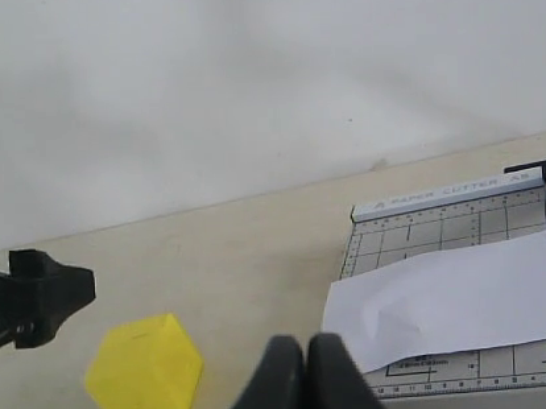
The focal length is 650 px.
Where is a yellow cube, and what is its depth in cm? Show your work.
Location: (144, 372)
Opposite edges: (87, 389), (203, 360)
Apparent size = √((203 − 87)² + (389 − 360)²) = 120 px
Physical size ≈ 9.4 cm
Distance from the camera = focal length × physical size / apparent size = 650 × 9.4 / 120 = 50.9 cm
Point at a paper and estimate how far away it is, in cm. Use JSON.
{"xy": [516, 290], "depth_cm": 42.5}
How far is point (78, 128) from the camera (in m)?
0.81
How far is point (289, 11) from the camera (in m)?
0.65
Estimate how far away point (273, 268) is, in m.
0.64
